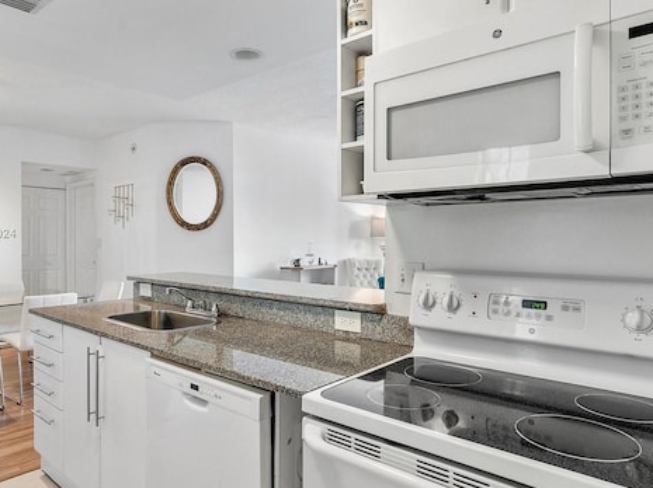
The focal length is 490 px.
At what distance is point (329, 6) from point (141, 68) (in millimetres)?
1207

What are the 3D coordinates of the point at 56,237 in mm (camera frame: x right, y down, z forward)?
(-3655, -84, 6335)

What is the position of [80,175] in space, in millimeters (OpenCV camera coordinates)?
(-3279, -906, 6245)

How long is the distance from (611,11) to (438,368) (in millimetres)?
924

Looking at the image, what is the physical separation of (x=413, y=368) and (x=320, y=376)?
27 centimetres

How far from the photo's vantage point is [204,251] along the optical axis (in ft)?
17.6

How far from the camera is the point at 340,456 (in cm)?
103

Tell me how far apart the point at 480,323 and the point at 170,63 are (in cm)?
214

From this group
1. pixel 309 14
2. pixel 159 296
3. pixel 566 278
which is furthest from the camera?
pixel 159 296

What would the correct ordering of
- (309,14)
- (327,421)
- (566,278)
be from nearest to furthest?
(327,421), (566,278), (309,14)

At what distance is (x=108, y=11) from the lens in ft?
6.47

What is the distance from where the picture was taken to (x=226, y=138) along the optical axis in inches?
210

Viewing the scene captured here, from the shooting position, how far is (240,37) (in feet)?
7.53

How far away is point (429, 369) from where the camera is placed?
1.38 meters

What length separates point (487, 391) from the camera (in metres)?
1.22

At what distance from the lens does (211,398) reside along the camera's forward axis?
4.56 feet

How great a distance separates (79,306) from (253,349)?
4.68 ft

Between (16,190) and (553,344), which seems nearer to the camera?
(553,344)

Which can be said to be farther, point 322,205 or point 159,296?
point 322,205

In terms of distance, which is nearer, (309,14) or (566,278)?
(566,278)

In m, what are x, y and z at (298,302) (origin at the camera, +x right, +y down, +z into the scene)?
(-0.12, 0.23, 1.98)

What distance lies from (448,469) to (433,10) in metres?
1.14

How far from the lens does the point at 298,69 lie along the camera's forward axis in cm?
362
